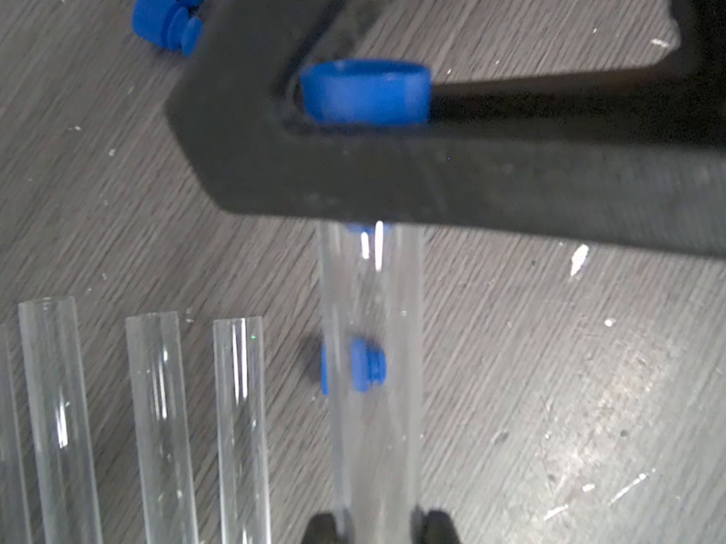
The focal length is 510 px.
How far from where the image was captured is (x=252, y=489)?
0.550 feet

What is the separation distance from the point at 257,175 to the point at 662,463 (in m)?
0.18

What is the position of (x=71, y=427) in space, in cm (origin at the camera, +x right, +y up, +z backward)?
(-9.4, -4.7, -16.7)

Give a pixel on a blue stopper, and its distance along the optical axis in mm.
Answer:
(366, 90), 65 mm

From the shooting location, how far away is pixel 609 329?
178 mm

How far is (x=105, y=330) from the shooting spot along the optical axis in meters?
0.17

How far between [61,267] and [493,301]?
14.5 cm

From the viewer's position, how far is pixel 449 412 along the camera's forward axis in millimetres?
173

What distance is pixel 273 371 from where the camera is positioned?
0.17 m

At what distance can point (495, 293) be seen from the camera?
0.580 feet

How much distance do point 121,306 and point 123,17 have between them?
0.09m

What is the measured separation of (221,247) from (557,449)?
13.0cm

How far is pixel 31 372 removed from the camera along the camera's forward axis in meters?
0.17

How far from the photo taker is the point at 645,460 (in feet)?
0.58

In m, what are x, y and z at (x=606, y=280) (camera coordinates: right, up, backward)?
(0.085, -0.002, -0.179)

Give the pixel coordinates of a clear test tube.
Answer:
[373, 416]
